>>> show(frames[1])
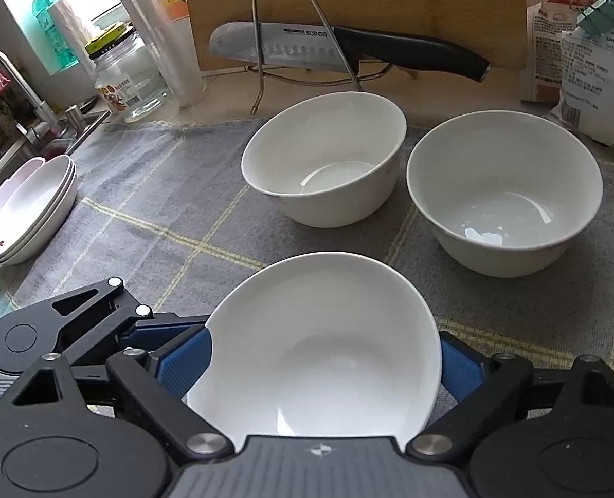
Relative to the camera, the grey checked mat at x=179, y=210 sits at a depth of 0.338 m.
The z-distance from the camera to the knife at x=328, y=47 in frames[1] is 0.301 m.
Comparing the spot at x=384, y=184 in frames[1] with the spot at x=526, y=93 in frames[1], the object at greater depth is the spot at x=526, y=93 in frames[1].
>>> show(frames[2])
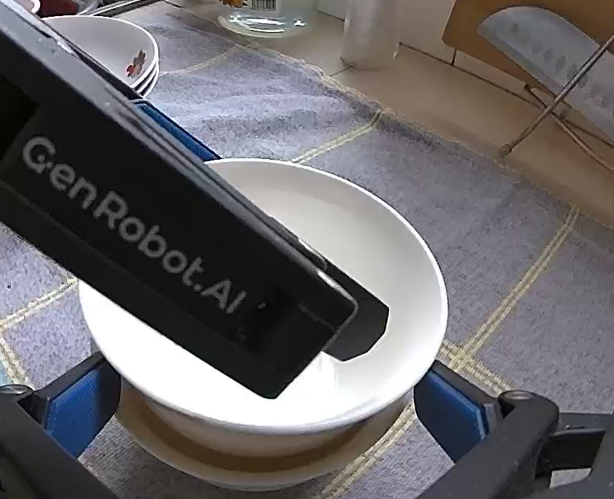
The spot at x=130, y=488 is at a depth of 0.186 m.
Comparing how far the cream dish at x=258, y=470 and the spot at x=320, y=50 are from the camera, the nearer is the cream dish at x=258, y=470.
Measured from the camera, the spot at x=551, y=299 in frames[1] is 0.180 m away.
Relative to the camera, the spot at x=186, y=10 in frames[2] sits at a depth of 0.514 m.
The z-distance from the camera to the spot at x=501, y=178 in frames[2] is 0.347 m.
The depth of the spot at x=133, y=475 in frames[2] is 0.190 m.
